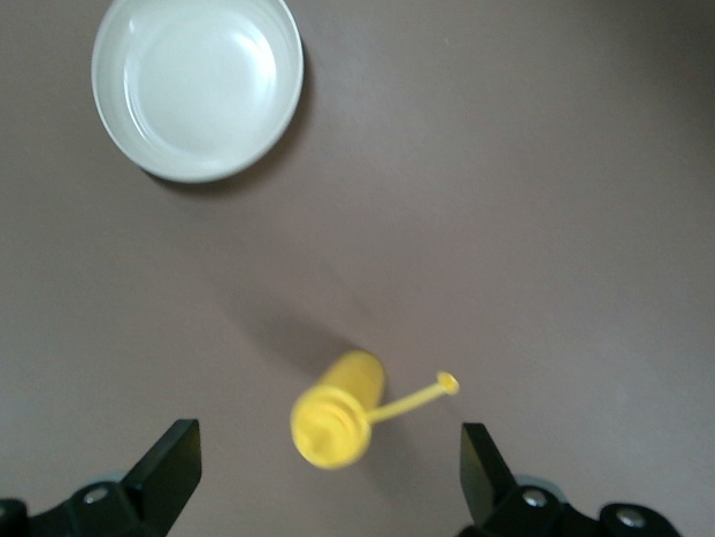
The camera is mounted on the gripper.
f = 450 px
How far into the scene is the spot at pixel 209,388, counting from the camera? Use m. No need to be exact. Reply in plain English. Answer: Roughly 0.42 m from the viewpoint.
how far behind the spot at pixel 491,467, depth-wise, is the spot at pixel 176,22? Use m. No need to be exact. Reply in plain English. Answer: 0.30 m farther.
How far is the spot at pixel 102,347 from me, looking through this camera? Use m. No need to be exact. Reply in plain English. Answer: It's about 0.44 m away.
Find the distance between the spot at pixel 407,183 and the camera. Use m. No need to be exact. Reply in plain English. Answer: Looks like 0.40 m.
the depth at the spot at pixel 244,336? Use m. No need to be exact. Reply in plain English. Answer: Somewhere near 0.42 m.
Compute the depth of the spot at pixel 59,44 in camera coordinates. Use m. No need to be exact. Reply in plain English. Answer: Maybe 0.44 m.
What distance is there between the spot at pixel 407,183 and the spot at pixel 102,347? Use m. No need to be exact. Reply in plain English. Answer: Somewhere around 0.34 m.
